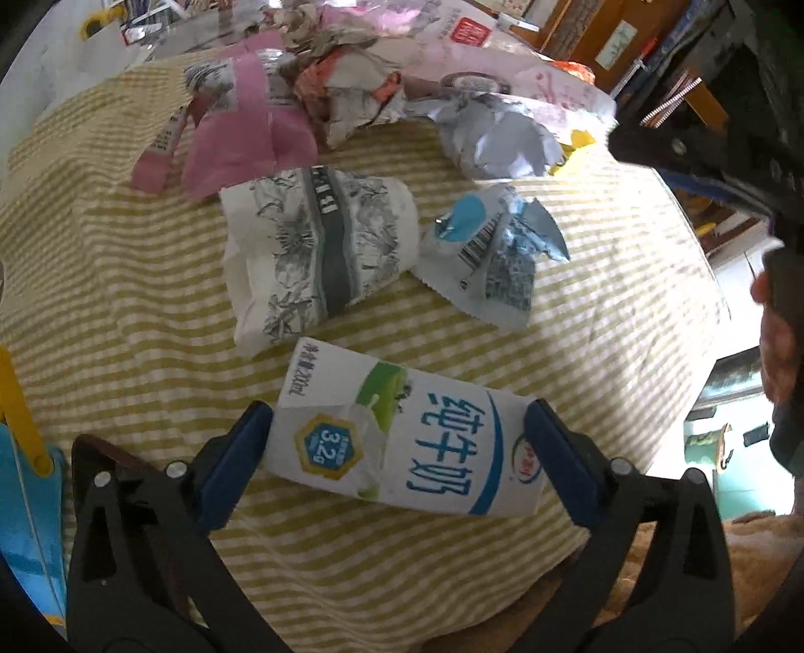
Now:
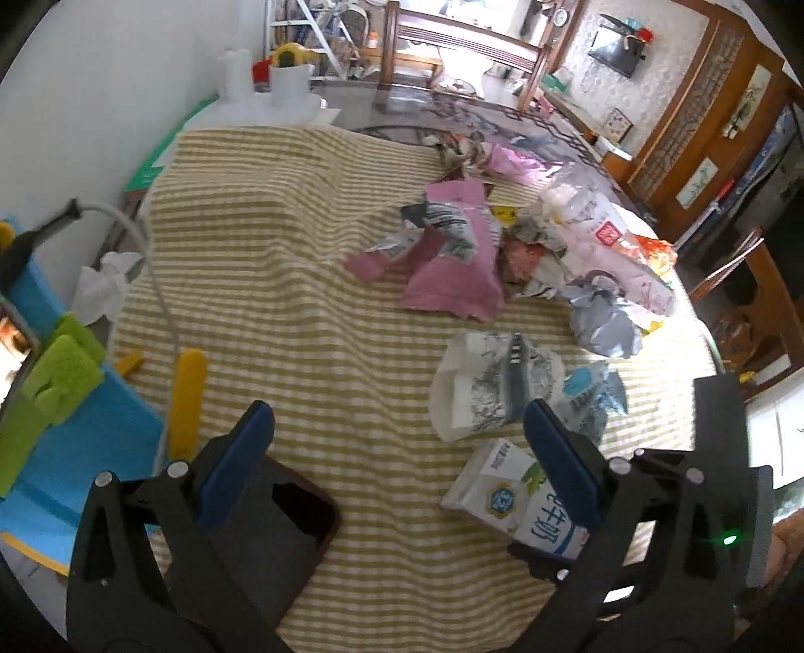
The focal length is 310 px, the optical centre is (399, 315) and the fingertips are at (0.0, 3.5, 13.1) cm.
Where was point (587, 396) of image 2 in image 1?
[486, 239]
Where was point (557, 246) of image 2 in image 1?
[358, 38]
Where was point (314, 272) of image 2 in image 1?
[97, 208]
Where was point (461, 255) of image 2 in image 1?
[224, 104]
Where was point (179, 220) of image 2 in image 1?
[11, 229]
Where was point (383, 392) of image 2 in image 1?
[178, 315]
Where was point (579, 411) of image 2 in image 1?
[480, 265]
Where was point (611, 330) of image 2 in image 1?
[501, 137]
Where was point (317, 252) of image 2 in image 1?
[110, 186]
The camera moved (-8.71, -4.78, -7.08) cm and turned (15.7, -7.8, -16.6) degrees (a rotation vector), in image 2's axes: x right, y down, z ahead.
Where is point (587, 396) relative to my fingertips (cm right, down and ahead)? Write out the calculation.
Same point in image 1: (486, 239)
Lens distortion: too large to triangulate
Depth by eye ≈ 21.1 cm
Right of the camera ≈ 15.1 cm
Down from the camera ≈ 6.6 cm
From the fingertips = (right, down, depth) − fingertips = (15.1, 6.6, 21.1) − (0.0, 3.5, 13.1) = (15.1, 3.1, 8.0) cm
If I closed now, would that point be between the fingertips? no
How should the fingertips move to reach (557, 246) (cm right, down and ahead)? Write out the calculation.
Same point in image 1: (358, 38)
Lens distortion: too large to triangulate
Depth by eye ≈ 20.6 cm
Right of the camera ≈ 11.7 cm
Down from the camera ≈ -5.1 cm
From the fingertips = (right, down, depth) − fingertips = (11.7, -5.1, 20.6) − (0.0, 3.5, 13.1) = (11.7, -8.6, 7.5) cm
If I closed now, would that point be between the fingertips? no
